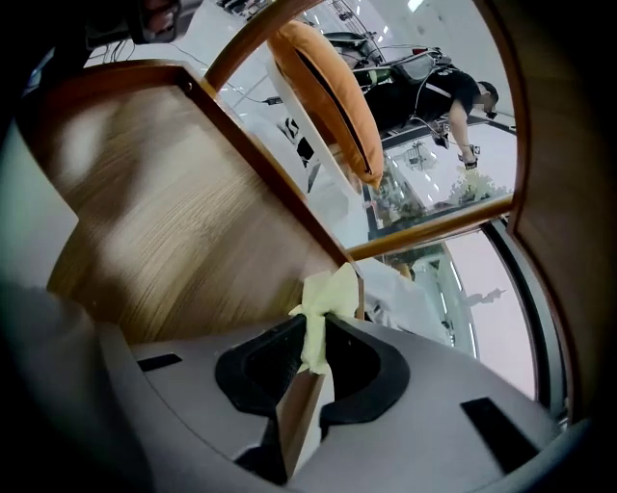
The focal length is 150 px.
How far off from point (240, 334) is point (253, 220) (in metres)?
0.07

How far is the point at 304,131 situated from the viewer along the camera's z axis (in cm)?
24.4

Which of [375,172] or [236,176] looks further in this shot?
[375,172]

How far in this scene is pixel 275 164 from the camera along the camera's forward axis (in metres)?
0.10

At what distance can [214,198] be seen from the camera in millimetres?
74

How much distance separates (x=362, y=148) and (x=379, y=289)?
359mm

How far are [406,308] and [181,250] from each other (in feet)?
1.28

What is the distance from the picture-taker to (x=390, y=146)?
1532 mm

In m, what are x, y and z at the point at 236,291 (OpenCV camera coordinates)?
(-0.045, 0.027, 0.076)

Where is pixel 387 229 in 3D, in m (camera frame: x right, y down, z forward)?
(0.362, -0.077, 0.684)

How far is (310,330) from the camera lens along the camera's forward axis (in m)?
0.10

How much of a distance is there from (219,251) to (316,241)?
9.4 centimetres

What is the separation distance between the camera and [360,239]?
607mm

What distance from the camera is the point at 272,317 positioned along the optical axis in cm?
9.1

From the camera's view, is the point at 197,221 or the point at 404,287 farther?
the point at 404,287

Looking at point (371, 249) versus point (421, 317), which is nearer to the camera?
point (371, 249)

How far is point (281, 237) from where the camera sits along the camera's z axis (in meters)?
0.11

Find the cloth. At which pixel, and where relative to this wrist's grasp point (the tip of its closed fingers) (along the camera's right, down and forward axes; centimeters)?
(327, 298), offset (1.7, -1.0, 0.4)
